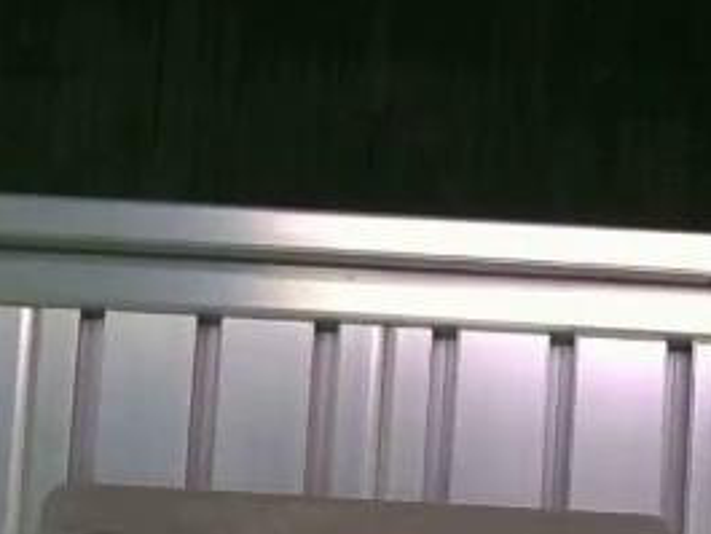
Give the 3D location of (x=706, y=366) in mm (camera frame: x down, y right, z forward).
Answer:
(32, 117, 343)

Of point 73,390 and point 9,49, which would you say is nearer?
point 73,390

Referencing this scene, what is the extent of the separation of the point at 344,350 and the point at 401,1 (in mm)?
922

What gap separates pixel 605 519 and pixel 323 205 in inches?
34.53

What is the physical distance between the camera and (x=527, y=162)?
1.164 m

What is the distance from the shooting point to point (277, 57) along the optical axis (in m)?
1.234

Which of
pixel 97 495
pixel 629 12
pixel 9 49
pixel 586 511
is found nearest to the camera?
pixel 586 511

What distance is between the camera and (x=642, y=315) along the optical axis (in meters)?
0.349

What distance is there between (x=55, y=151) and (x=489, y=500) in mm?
995

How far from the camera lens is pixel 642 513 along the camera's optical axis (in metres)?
0.331

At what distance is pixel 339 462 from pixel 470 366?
0.054 m

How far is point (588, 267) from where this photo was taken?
35.4 centimetres

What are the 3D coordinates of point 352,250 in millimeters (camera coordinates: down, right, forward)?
(-5, 0, 367)

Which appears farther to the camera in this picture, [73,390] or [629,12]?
[629,12]

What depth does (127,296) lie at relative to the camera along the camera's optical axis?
0.377 m

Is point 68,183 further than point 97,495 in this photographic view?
Yes

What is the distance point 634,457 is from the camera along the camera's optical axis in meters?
0.341

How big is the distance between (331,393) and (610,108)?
87.9cm

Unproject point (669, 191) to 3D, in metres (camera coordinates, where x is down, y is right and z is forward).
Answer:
(-0.083, 0.339, 1.133)

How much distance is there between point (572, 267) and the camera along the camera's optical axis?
0.355 m

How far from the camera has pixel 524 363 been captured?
1.157ft

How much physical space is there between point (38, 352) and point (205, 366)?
0.179 ft

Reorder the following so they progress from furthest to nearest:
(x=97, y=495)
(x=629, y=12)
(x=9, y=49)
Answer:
1. (x=9, y=49)
2. (x=629, y=12)
3. (x=97, y=495)
